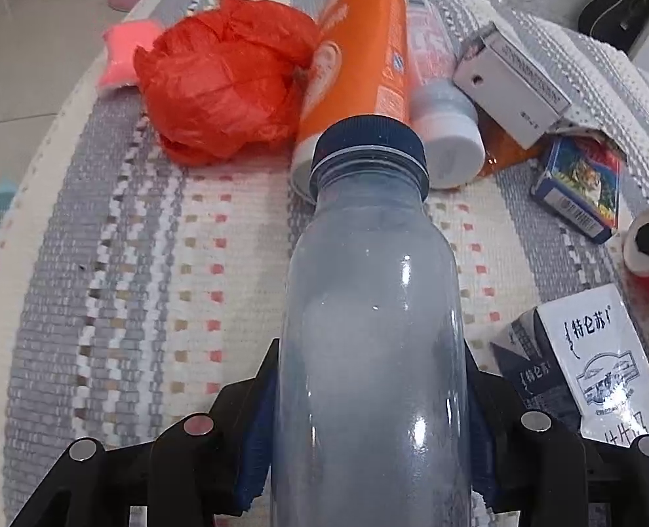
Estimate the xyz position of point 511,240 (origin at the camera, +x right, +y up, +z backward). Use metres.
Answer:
(0.101, 0.012, -0.203)

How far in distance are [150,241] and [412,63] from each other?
165 mm

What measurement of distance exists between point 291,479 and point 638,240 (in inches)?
8.78

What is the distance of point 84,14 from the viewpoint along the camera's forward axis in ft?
3.290

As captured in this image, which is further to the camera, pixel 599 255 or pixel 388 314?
pixel 599 255

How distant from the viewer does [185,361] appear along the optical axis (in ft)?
0.478

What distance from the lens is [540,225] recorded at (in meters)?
0.213

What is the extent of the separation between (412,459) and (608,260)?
0.214 metres

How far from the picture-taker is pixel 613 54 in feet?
1.409

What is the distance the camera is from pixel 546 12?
1427mm

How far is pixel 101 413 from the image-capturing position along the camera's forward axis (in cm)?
12.9

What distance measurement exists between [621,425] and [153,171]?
9.56 inches

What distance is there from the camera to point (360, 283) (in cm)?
8.8

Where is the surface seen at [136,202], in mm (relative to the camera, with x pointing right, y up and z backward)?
(-92, 29, -180)

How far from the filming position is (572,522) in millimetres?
44

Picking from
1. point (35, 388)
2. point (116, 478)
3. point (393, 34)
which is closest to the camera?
point (116, 478)

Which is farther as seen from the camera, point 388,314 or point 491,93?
point 491,93

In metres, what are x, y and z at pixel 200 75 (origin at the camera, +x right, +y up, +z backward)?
(-0.057, 0.082, -0.159)

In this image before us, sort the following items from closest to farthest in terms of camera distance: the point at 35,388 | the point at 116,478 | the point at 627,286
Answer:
the point at 116,478 < the point at 35,388 < the point at 627,286

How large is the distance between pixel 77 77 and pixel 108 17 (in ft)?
1.198

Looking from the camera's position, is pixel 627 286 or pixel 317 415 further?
pixel 627 286

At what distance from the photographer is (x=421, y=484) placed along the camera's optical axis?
68 millimetres

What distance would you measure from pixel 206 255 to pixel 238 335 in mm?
39
